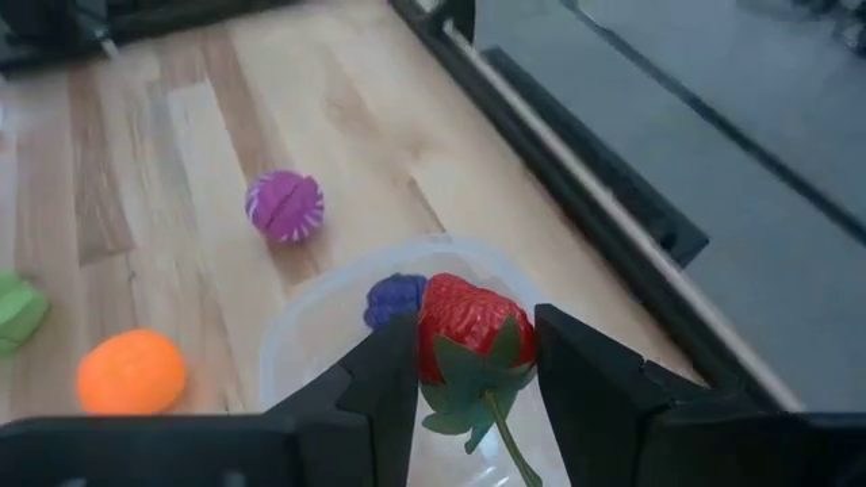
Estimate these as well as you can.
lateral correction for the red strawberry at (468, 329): 0.3 centimetres left
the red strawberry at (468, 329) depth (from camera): 9.9 centimetres
